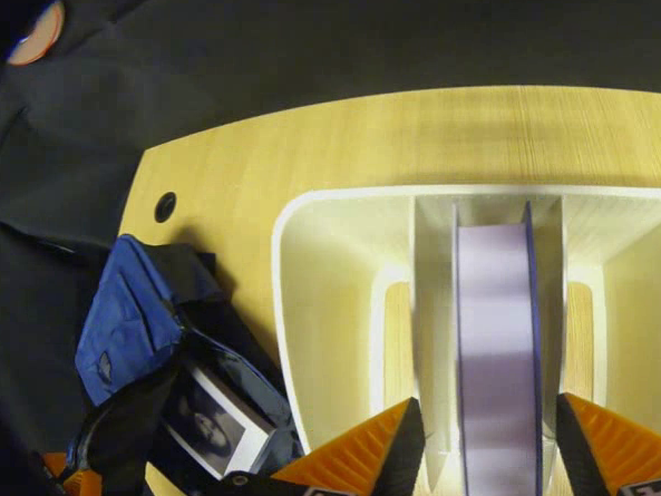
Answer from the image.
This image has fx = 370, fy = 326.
Please report the distance between the lens and the table at 474,133. Measure in m. Leave out the unit.

0.363

Which has more distance from the camera: pixel 372,51 or pixel 210,381?

pixel 210,381

Let me know how far beyond pixel 186,321 pixel 188,225 sits along the viewing direction. Measure in m. Leave out the unit.

0.170

between pixel 261,40 and pixel 275,419 which is further from camera

pixel 275,419

